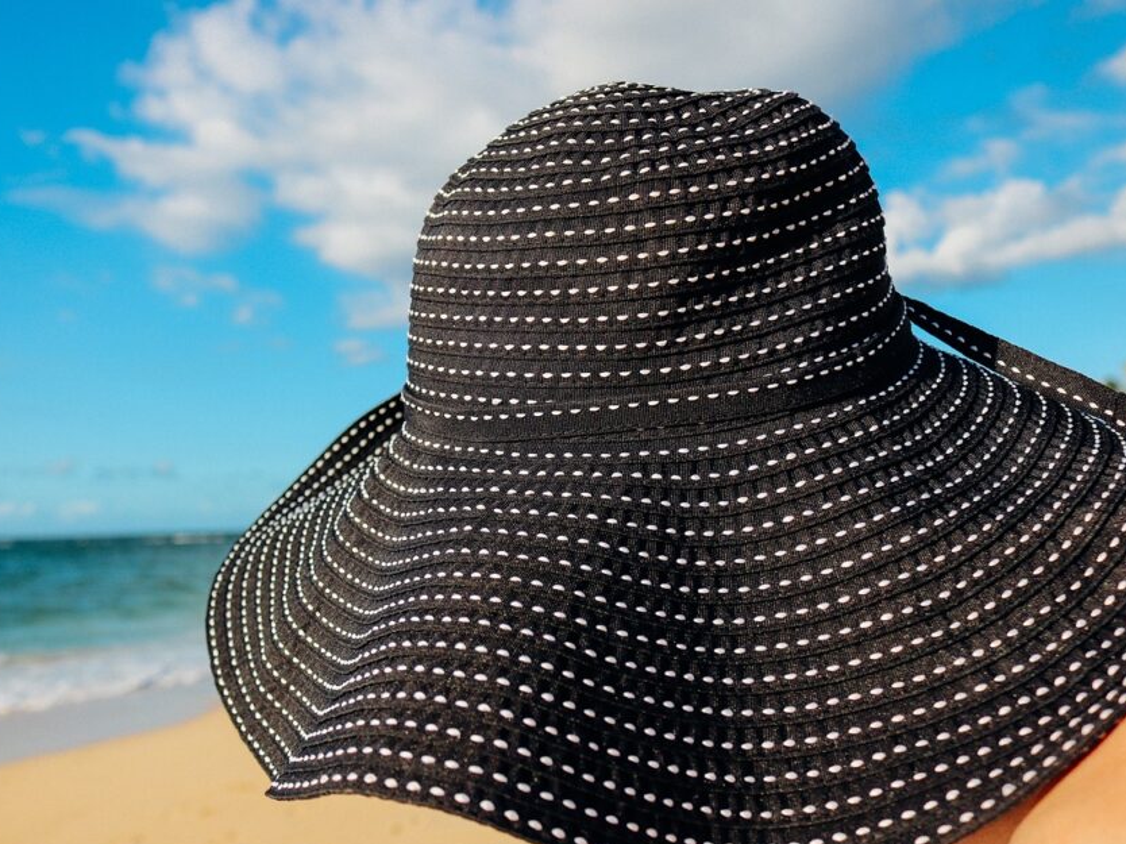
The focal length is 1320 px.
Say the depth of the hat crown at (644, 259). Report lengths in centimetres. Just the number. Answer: 48.3
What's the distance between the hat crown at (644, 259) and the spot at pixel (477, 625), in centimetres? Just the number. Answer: 14.9
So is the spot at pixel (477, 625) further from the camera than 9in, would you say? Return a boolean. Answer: True
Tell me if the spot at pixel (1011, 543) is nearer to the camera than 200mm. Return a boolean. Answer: False
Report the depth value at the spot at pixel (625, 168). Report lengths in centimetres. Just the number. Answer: 49.7
